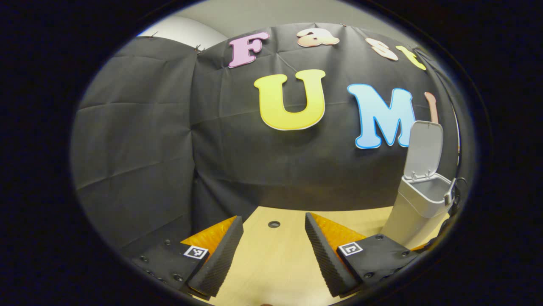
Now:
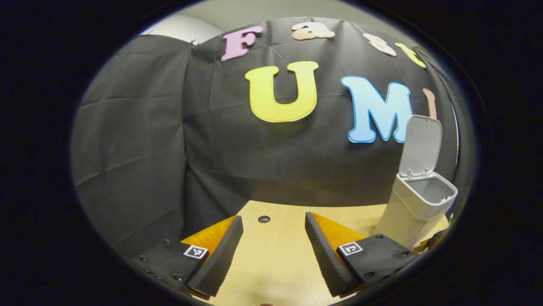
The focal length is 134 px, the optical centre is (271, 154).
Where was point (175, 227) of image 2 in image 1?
[182, 232]
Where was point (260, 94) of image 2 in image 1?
[270, 102]
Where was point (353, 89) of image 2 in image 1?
[358, 96]
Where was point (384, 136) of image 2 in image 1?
[389, 141]
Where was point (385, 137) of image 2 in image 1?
[390, 143]
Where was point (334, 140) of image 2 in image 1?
[341, 146]
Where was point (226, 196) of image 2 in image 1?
[235, 202]
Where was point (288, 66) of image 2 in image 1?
[296, 74]
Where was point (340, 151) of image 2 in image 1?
[347, 157]
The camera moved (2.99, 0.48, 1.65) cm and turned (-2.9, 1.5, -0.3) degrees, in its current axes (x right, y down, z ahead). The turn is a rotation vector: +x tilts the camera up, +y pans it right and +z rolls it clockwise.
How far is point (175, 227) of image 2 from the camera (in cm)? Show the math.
In image 1: (182, 232)
Lens distortion: too large to triangulate
Estimated depth ~ 52.7 cm
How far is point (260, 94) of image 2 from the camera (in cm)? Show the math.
In image 1: (270, 102)
Lens distortion: too large to triangulate
Estimated depth ~ 59.5 cm
